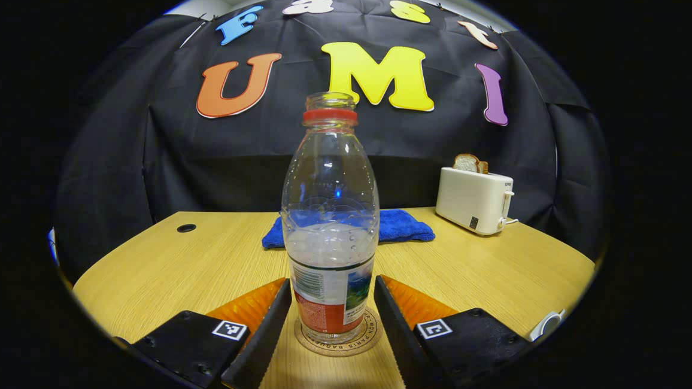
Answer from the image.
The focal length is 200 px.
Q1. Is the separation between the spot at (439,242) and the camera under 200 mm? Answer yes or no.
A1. No.

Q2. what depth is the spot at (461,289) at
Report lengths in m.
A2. About 0.186 m.

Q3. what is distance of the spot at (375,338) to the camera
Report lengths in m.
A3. About 0.122 m.

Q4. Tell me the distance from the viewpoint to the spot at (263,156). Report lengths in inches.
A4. 17.8 in, roughly.

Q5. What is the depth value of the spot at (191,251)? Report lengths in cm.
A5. Maybe 24.1 cm.

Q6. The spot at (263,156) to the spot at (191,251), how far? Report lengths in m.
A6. About 0.317 m.

